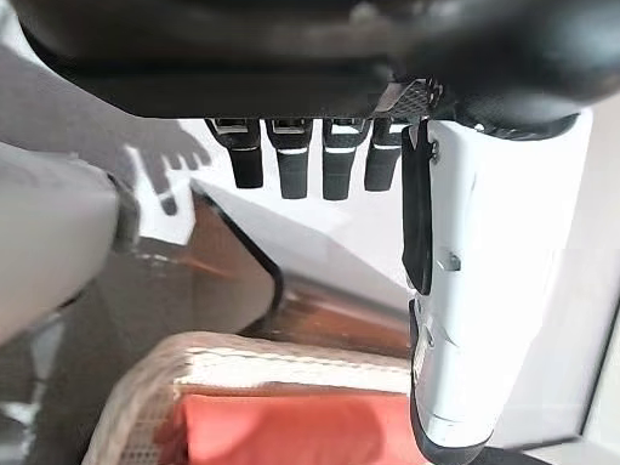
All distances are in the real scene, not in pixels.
Measure how far point [159, 376] and point [386, 277] are from each other. 673 millimeters
Is point [399, 409] less than 100 millimeters away from where the picture was taken? True or false? false
point [159, 376] further from lens than point [22, 119]
True or false? false
